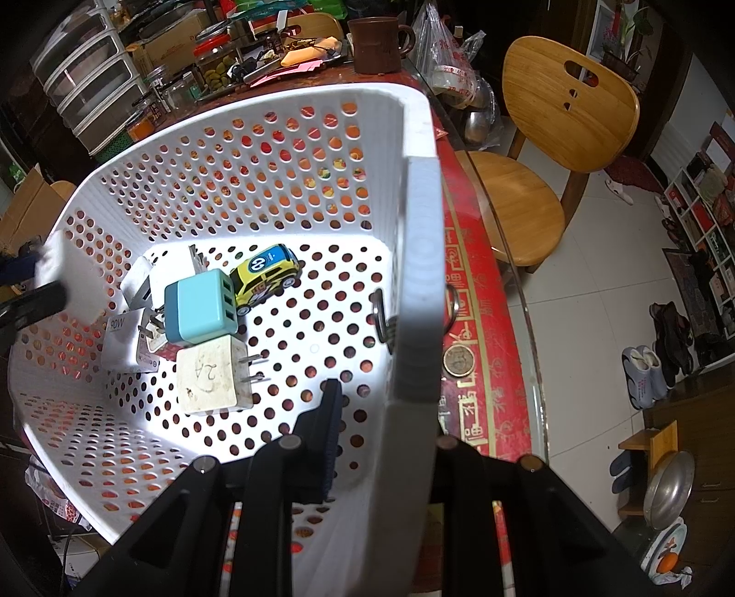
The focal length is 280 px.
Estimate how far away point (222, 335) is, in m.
0.165
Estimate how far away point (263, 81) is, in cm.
39.7
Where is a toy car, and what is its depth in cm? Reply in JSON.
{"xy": [274, 268], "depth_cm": 18.2}
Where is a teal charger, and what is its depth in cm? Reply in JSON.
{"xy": [197, 303], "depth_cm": 15.6}
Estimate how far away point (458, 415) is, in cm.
16.6
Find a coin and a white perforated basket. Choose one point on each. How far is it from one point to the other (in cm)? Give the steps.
Coin: pixel (458, 357), depth: about 18.0 cm
White perforated basket: pixel (333, 172), depth: about 16.3 cm
Gap in the image plane: about 14.5 cm
Depth gap = 18.0 - 16.3 = 1.7 cm
Distance = sqrt(gap in the image plane^2 + depth gap^2) = sqrt(14.5^2 + 1.7^2) = 14.6 cm
